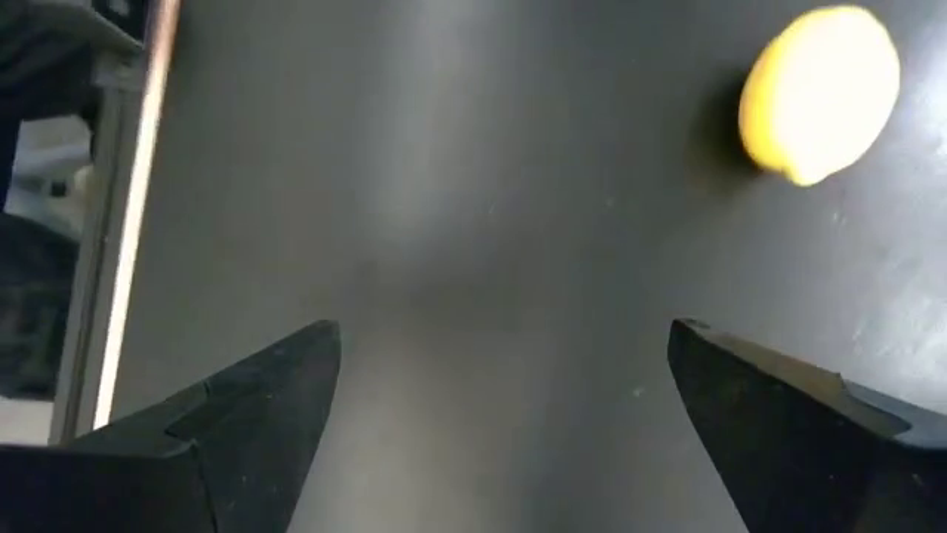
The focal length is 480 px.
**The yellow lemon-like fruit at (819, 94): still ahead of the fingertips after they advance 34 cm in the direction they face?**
no

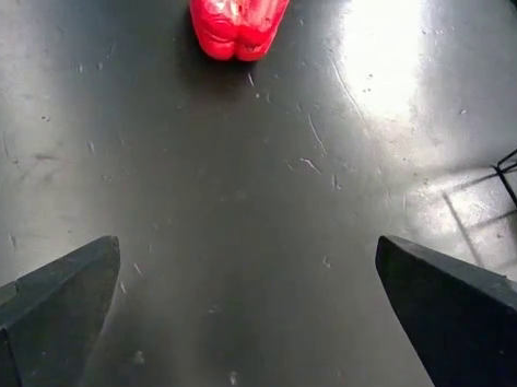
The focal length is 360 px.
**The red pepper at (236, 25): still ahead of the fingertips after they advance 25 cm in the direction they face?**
no

